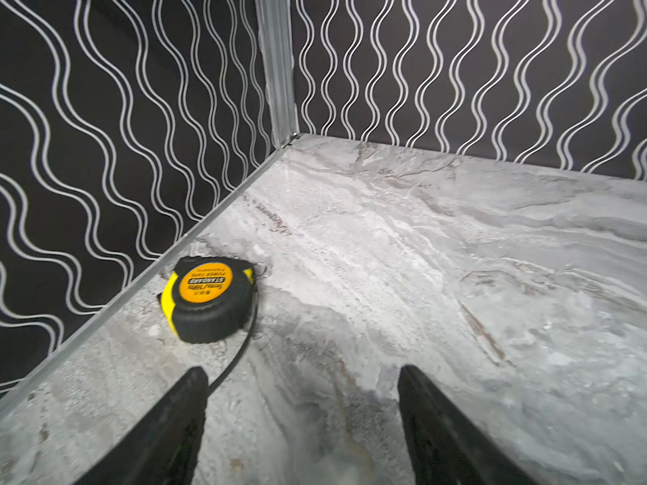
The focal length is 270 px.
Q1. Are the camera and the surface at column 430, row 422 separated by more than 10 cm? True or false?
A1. false

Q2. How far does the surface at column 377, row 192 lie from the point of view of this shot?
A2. around 36.2 cm

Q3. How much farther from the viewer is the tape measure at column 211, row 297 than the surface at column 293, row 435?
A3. around 2.7 cm

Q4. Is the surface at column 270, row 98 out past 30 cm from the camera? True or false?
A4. true

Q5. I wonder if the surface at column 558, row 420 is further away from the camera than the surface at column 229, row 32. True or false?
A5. false

